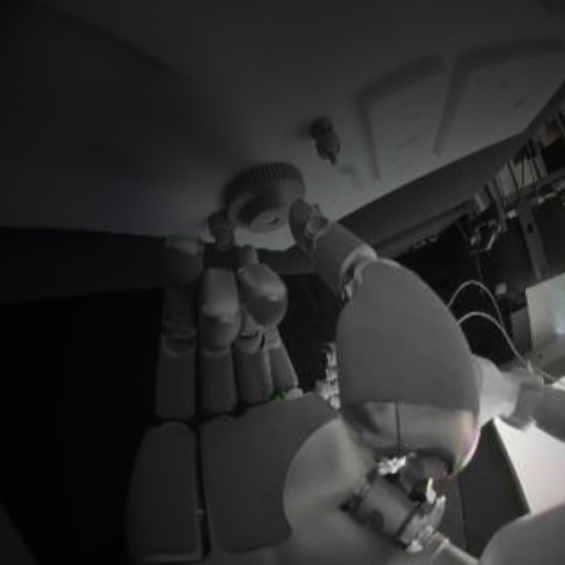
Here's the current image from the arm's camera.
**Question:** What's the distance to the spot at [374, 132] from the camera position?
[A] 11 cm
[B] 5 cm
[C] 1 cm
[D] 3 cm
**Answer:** [A]

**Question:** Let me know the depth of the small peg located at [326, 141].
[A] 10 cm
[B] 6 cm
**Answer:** [A]

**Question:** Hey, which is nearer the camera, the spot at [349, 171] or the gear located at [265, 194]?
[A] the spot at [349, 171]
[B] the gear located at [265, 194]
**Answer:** [B]

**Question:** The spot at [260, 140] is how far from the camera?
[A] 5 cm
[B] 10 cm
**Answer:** [B]

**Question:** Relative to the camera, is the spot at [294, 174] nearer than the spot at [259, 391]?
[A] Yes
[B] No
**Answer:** [B]

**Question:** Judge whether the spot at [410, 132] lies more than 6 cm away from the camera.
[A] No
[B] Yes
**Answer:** [B]

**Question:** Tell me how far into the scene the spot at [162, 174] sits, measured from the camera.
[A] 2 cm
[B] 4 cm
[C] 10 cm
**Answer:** [C]

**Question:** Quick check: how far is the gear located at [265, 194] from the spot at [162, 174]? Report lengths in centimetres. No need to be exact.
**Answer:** 6 cm

